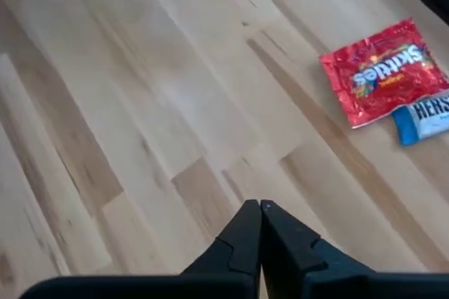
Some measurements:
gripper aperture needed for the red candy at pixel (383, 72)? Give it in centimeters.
roughly 8.1 centimeters
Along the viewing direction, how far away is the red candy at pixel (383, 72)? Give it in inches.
Around 9.7 inches.
